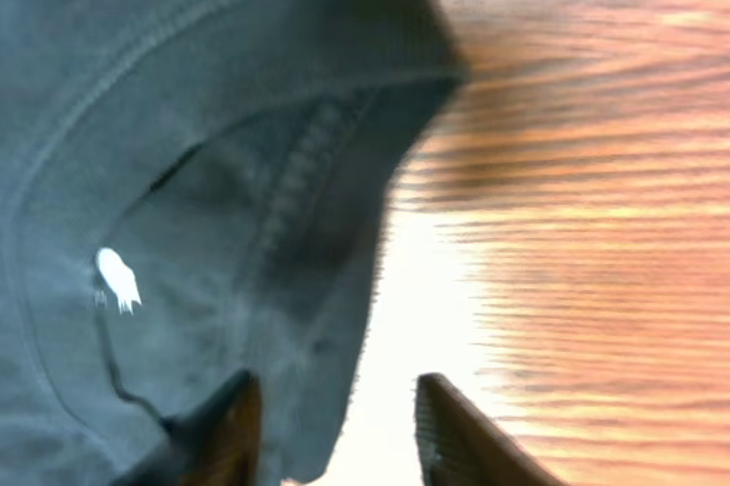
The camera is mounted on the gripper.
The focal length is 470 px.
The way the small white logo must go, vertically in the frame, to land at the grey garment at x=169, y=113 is up.
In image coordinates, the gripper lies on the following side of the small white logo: right.
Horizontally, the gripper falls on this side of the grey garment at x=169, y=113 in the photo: right
